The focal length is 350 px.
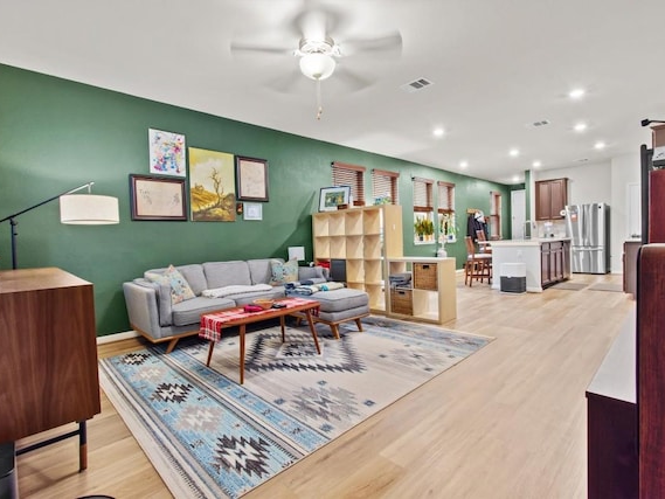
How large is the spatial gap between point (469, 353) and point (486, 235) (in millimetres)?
7895

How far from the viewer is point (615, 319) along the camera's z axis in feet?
14.2

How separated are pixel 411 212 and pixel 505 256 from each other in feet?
7.25

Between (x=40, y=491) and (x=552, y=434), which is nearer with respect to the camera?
(x=40, y=491)

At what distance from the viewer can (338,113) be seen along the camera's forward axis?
15.6 feet

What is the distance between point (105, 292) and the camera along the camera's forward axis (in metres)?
3.76

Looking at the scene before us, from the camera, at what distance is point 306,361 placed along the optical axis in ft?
10.1

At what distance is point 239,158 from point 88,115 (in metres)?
1.80

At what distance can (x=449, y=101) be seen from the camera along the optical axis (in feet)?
14.6

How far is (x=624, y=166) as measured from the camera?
807cm

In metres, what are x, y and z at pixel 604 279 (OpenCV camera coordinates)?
(5.71, 0.64, 7.50)

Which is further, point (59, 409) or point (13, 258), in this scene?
point (13, 258)

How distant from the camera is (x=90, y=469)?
5.61ft

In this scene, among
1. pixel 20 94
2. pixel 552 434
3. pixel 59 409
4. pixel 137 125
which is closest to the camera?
pixel 59 409

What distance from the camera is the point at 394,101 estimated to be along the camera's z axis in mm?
4371

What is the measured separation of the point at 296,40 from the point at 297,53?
24 centimetres

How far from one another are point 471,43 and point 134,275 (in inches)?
166

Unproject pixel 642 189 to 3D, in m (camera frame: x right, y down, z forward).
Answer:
(2.29, -0.44, 2.66)

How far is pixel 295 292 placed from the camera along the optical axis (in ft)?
13.3

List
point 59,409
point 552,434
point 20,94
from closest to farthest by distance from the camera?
point 59,409
point 552,434
point 20,94

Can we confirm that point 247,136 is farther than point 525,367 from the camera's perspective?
Yes

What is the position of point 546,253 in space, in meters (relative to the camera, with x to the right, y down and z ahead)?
(4.04, 0.07, 6.72)

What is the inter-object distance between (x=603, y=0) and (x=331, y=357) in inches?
137
